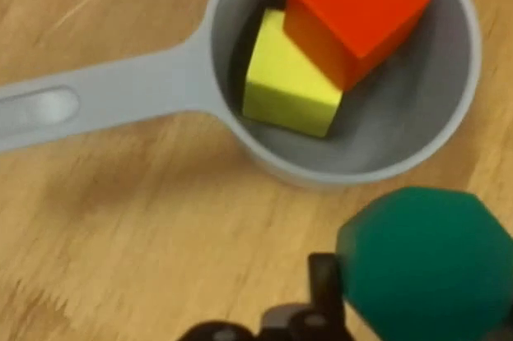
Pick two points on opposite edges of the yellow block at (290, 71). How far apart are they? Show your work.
Physical size ~ 3.0 cm
Edges: (249, 60), (333, 84)
Size in pixels = sqrt((333 - 249)**2 + (84 - 60)**2) = 87 px
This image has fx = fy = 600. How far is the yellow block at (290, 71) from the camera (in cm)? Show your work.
Distance = focal length * physical size / size in pixels = 600 * 3.0 / 87 = 20.7 cm
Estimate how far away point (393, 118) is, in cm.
24.2
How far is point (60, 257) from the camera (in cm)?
23.3
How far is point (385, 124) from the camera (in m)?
0.24
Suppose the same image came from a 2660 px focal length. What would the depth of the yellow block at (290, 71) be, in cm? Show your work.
Distance = focal length * physical size / size in pixels = 2660 * 3.0 / 87 = 91.7 cm
